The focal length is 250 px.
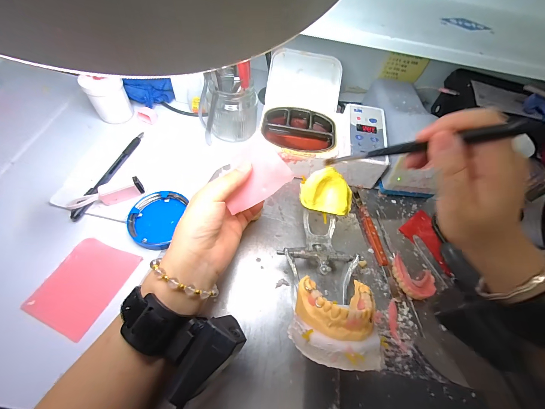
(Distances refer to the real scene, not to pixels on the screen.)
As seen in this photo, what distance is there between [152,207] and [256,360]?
22.9cm

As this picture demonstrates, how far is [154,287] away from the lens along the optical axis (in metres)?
0.200

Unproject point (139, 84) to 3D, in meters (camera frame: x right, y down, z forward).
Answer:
(-0.226, -0.203, 0.422)

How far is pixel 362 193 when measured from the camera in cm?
38.7

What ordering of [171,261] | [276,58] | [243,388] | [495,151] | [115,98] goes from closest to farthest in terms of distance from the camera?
[495,151] → [171,261] → [243,388] → [115,98] → [276,58]

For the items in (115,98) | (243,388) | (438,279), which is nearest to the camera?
(243,388)

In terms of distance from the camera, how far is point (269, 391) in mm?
244

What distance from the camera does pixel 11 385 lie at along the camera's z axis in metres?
0.324

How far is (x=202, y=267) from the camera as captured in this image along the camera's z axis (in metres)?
0.212

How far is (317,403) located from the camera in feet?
0.795

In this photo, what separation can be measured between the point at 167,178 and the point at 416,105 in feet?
1.388

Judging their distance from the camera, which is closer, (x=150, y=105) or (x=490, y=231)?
(x=490, y=231)

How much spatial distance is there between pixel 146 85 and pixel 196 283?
0.379 metres

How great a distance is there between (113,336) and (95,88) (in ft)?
1.136

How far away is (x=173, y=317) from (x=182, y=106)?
391mm

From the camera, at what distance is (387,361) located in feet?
0.799

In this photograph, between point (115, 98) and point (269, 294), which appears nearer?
point (269, 294)

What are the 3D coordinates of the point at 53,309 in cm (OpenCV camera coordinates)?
(-23.8, 11.4, 27.0)

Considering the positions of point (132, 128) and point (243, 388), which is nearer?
point (243, 388)

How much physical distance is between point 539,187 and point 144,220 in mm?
514

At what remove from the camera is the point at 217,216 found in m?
0.222

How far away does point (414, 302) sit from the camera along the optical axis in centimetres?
30.2

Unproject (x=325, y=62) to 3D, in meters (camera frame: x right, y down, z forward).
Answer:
(0.092, -0.247, 0.434)
